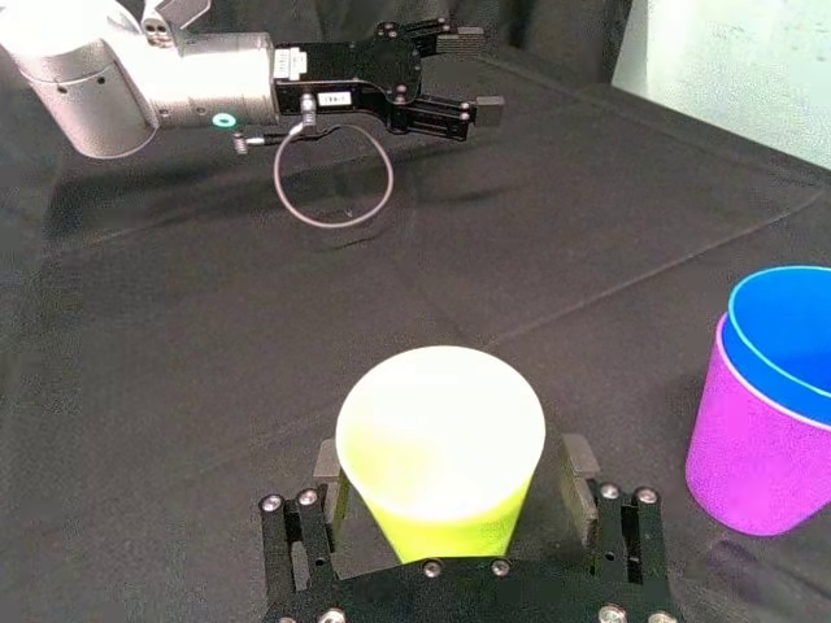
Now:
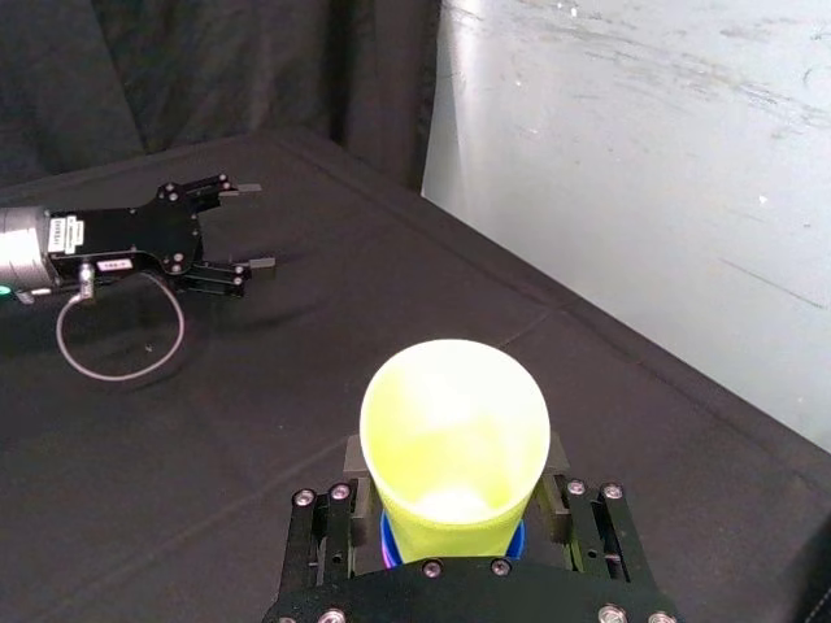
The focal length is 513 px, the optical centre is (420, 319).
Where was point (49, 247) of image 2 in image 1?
[275, 73]
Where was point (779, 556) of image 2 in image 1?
out of view
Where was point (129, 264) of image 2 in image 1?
[348, 99]
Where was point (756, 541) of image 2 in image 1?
out of view
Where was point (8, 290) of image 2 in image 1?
[234, 121]
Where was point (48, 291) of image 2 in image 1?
[262, 141]
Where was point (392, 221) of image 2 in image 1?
[597, 111]
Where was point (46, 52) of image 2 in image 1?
out of view
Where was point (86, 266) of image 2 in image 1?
[307, 97]
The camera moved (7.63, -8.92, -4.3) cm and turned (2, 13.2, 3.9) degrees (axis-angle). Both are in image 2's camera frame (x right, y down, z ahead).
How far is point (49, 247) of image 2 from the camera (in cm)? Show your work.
In image 1: (275, 73)
Lens distortion: small
Without the rotation = (275, 73) rotated by (-2, -13.2, -3.9) degrees = (122, 86)
Disparity in y = 86 − 247 = -161 px
Pixels from centre = 86 − 319 = -233 px
Depth = (focal length × move down − pixels from centre × move ahead) / disparity = (513 × (-8.92) − (-233) × (-4.3)) / (-161) = (-4575.96 − 1001.9) / (-161) = -5577.86 / (-161) = 34.6 cm
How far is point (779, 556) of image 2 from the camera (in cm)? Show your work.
In image 1: out of view, so can't triangulate
Depth ≈ 31.2 cm
